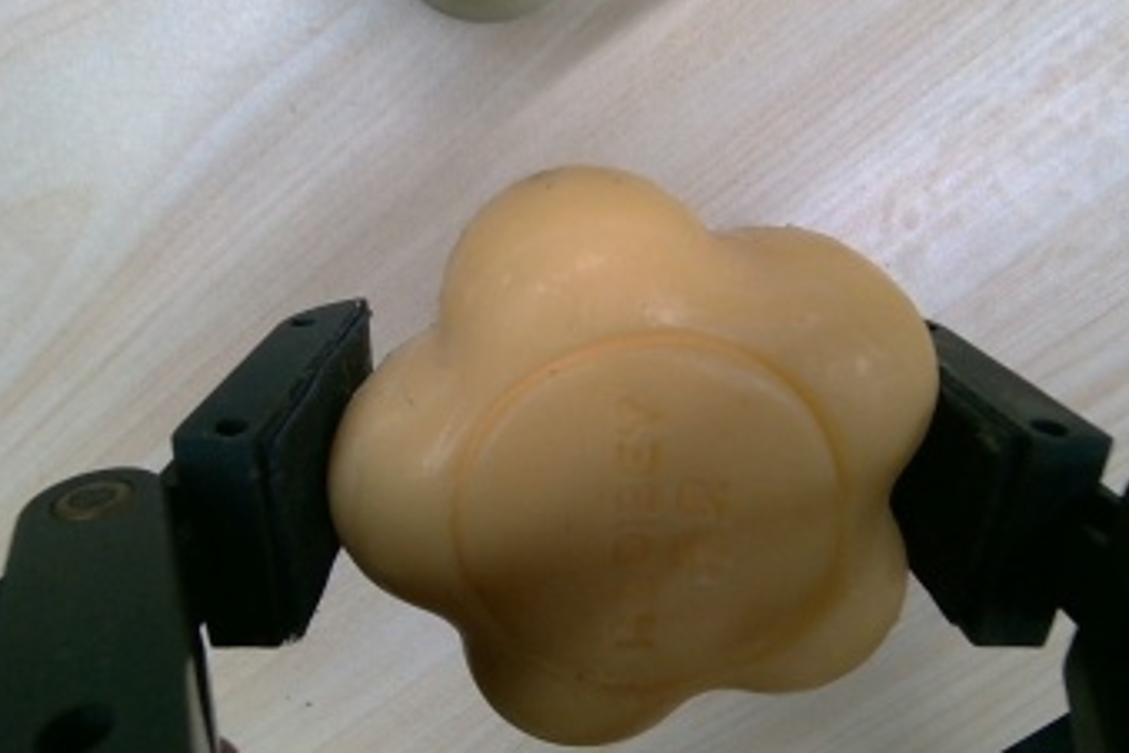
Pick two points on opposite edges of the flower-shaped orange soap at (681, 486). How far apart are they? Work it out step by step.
Physical span ≈ 6.4 cm
Opposite edges: (368, 387), (904, 557)
Span in pixels = √((904 − 368)² + (557 − 387)²) = 562 px
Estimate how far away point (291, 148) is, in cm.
14.6
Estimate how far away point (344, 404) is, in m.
0.091
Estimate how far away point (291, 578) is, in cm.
7.5
